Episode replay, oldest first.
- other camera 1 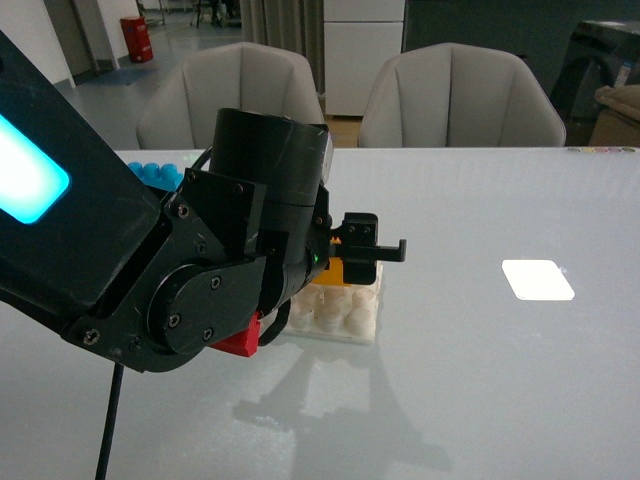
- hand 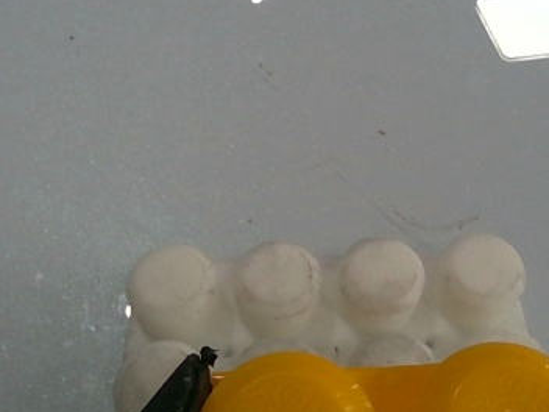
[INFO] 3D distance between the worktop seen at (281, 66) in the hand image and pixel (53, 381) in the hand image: 15.9 cm
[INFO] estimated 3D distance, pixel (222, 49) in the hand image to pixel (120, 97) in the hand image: 5.1 cm
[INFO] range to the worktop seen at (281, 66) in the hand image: 27.8 cm
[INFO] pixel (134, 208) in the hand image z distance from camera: 23.3 cm
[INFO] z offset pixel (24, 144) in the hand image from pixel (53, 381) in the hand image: 5.7 cm
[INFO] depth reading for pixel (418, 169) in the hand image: 24.1 cm
